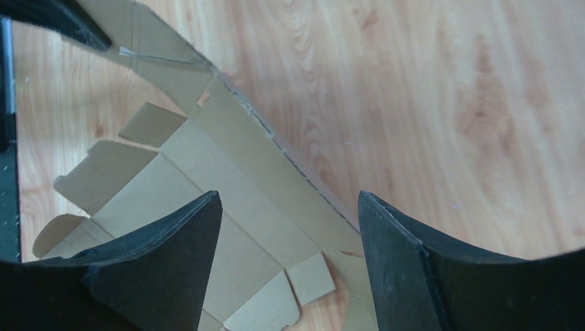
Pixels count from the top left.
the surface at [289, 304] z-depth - 30.3 cm.
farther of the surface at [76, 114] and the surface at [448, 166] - The surface at [76, 114].
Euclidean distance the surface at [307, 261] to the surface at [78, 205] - 21.9 cm.
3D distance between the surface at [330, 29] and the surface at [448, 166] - 20.1 cm.
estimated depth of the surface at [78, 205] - 25.3 cm.
